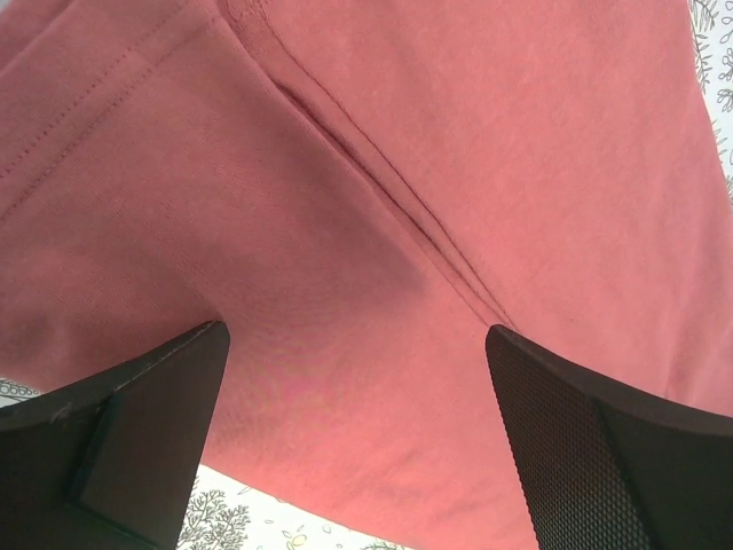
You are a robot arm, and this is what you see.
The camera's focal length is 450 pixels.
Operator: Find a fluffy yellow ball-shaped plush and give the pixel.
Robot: I can't answer that: there isn't a fluffy yellow ball-shaped plush in the photo.
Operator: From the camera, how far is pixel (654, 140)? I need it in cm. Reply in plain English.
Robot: Roughly 20.2 cm.
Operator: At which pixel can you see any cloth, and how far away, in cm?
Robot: (378, 229), 16.4 cm
